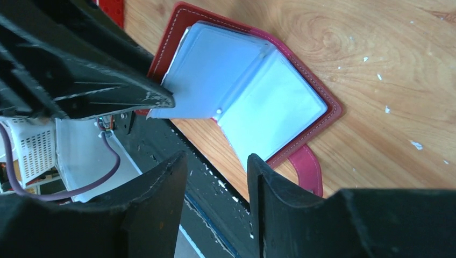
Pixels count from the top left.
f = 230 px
<question>Is the tool tip left of the card holder @ column 268, row 102?</question>
<answer>Yes.</answer>
<question>how far till the fingertips are even with the card holder @ column 268, row 102
Answer in cm.</question>
<answer>About 5.5 cm.</answer>
